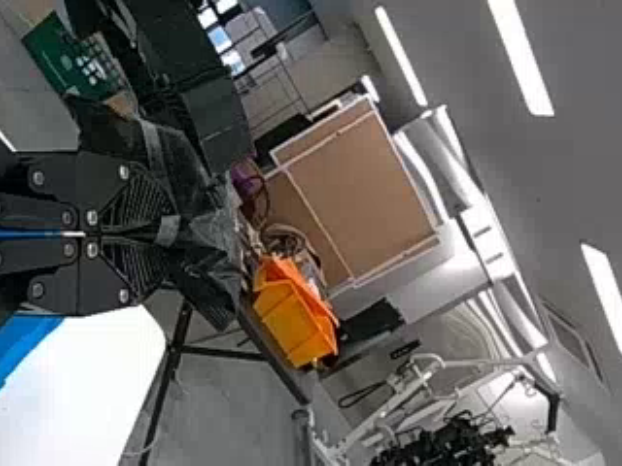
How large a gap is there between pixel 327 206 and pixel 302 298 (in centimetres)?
222.1

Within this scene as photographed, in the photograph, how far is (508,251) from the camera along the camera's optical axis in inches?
192.47

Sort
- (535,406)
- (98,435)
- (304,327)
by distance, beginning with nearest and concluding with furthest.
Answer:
(98,435) → (304,327) → (535,406)

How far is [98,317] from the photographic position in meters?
0.625

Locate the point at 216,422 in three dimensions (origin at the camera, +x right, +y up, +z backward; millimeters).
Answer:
(-514, -1031, -2285)

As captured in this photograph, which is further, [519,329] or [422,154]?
[519,329]

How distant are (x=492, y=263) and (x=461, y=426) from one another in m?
2.537

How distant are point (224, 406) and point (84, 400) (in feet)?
6.974

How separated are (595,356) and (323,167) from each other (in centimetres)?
360.3

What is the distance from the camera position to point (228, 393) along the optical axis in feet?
8.477

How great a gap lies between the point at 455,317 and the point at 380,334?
0.952 metres

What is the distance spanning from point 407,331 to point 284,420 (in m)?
2.420

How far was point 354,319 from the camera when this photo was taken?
5130 millimetres

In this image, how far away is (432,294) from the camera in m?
5.082

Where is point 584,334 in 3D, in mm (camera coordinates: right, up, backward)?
(2900, -1086, -4479)

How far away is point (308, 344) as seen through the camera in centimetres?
141.8

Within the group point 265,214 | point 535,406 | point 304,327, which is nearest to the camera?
point 304,327

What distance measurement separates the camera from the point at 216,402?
2.408 m

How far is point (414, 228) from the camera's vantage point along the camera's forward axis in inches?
144.68

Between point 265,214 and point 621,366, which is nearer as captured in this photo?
point 265,214

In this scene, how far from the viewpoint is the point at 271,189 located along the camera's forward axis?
11.525 ft

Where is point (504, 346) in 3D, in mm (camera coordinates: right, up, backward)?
(2358, -1391, -5155)

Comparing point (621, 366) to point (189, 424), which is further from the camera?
point (621, 366)
